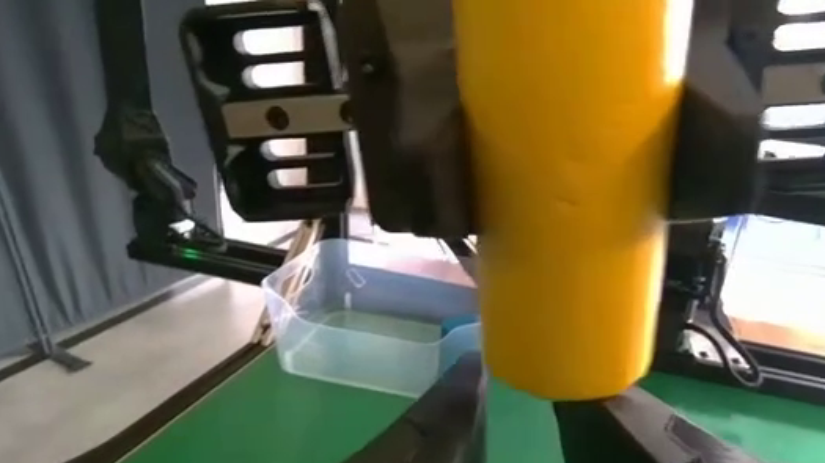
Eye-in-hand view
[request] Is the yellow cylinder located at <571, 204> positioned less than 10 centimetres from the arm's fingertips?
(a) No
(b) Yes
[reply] (b)
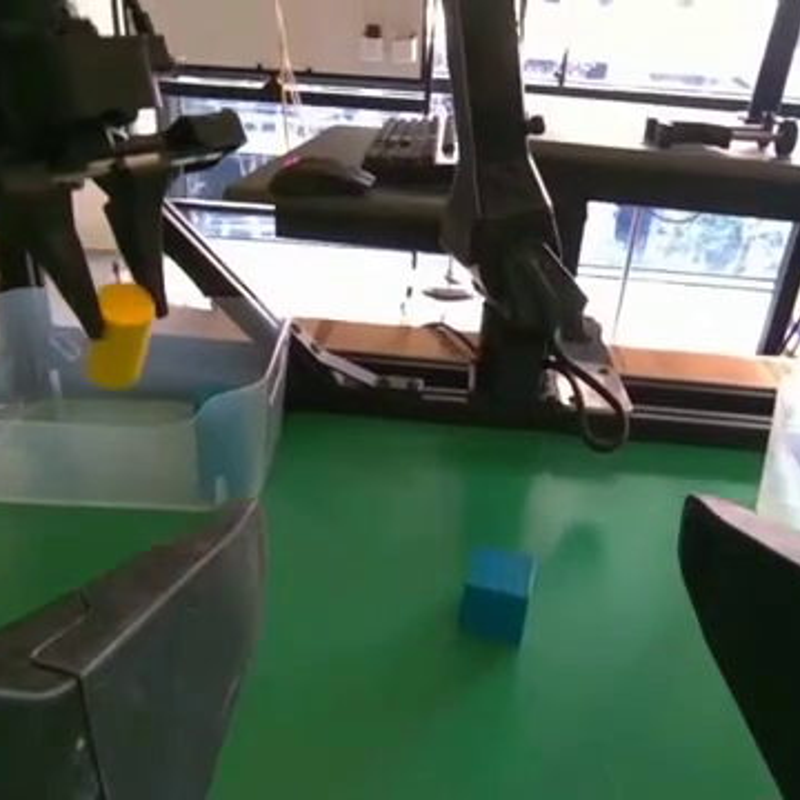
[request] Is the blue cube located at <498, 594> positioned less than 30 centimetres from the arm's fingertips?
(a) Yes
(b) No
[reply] (a)
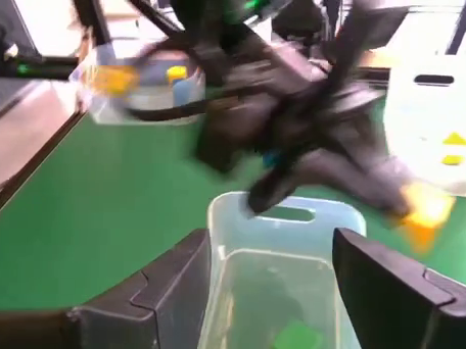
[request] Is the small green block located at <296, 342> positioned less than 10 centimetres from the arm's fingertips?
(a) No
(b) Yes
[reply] (a)
